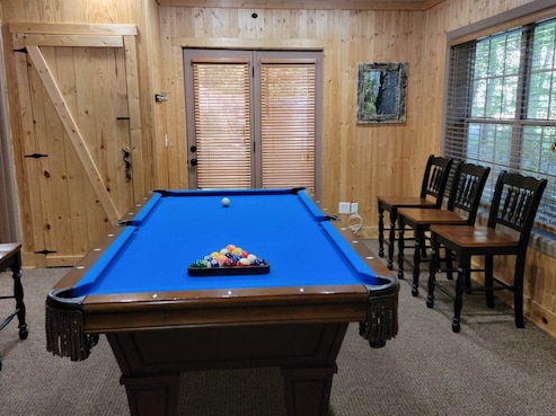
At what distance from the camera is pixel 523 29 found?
3.10m

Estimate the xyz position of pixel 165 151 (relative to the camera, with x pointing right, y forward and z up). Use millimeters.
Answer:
(-1169, 4644, 589)

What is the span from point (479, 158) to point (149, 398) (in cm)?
323

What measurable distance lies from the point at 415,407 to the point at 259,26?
3.76 metres

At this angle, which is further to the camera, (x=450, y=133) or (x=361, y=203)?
(x=361, y=203)

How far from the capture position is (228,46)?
177 inches

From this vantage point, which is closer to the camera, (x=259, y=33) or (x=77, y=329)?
(x=77, y=329)

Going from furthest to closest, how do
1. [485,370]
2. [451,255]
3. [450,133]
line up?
[450,133]
[451,255]
[485,370]

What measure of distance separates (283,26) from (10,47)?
2.50 m

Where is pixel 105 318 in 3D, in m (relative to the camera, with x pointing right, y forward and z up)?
(-0.54, 1.44, -0.35)

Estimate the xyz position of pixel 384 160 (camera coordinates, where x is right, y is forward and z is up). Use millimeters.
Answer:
(1177, 4921, 529)

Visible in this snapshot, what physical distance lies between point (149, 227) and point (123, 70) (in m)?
2.00

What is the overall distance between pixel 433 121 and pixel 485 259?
1.76 metres

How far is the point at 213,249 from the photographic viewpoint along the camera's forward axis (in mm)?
2045

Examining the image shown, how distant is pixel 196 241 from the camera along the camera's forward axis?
2.17 m

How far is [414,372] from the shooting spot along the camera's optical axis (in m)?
2.49

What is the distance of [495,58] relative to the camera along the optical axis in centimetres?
349

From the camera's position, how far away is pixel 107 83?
3.86m

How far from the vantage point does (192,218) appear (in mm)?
2646

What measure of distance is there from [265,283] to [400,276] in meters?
2.49

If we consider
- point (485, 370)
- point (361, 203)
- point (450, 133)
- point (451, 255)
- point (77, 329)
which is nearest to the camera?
point (77, 329)

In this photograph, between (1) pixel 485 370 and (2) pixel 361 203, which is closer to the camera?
(1) pixel 485 370

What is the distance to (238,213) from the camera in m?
2.74
